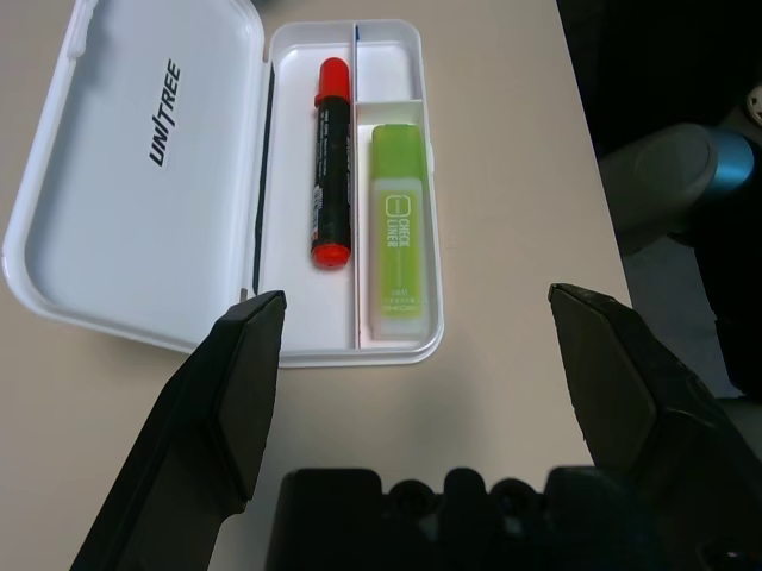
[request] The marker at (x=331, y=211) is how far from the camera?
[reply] 21.9 centimeters.
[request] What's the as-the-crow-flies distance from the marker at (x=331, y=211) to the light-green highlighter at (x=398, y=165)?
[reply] 4.5 centimeters.
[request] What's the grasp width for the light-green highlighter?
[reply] 2.4 centimeters.
